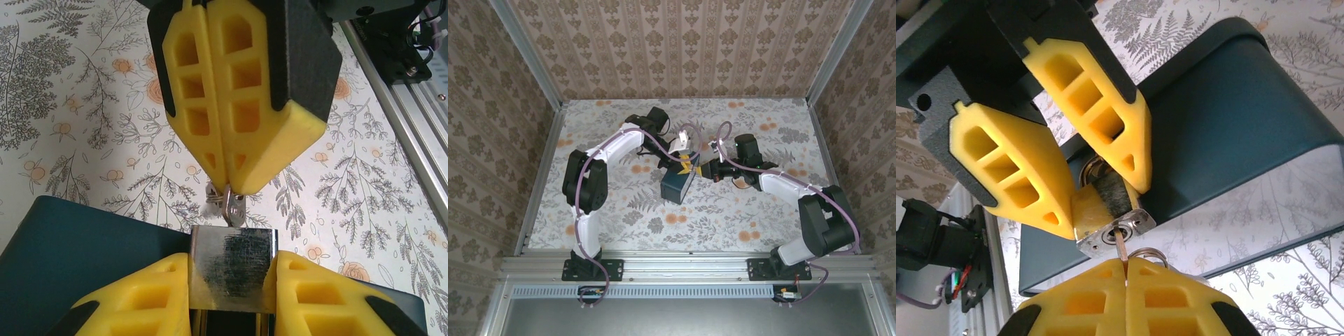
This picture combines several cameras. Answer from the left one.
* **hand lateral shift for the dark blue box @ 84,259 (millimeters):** left by 52
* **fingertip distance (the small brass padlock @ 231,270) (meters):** 0.010
